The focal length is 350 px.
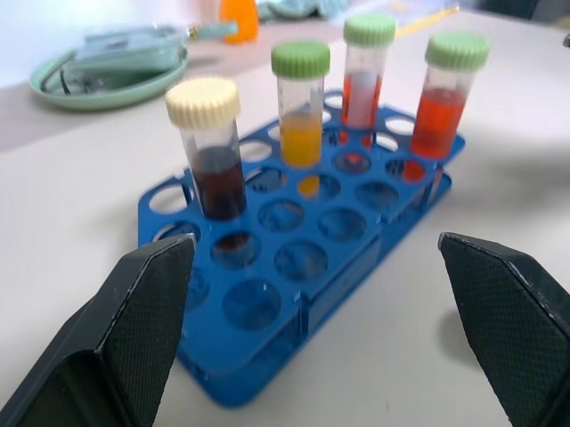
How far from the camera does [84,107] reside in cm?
40.7

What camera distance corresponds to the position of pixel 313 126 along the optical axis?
228mm

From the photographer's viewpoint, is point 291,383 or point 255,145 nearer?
point 291,383

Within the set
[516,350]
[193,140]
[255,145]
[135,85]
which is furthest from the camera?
[135,85]

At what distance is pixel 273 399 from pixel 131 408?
12.8cm

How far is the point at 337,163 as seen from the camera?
0.25 meters

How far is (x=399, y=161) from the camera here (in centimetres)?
25.1

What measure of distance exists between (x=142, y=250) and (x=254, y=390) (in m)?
0.13

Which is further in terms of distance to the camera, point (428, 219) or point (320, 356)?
point (428, 219)

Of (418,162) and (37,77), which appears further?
(37,77)

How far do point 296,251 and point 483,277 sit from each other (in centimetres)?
12.2

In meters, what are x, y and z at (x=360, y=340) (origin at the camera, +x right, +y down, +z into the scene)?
(0.042, 0.070, 0.196)

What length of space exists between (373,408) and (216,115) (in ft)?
0.52

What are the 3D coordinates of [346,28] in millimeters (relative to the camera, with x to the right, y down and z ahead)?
(42, -125, 235)

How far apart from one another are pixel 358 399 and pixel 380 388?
0.043 feet

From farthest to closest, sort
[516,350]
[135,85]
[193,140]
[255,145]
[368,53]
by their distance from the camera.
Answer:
[135,85]
[255,145]
[368,53]
[193,140]
[516,350]

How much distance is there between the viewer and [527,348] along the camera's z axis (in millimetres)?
66

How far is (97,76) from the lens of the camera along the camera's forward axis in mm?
410

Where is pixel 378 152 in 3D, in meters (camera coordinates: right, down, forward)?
(0.067, -0.045, 0.256)

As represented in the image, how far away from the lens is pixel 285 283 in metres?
0.17

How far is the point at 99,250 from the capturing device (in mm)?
251

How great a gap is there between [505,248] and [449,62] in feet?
0.53

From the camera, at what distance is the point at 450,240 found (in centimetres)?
9.6
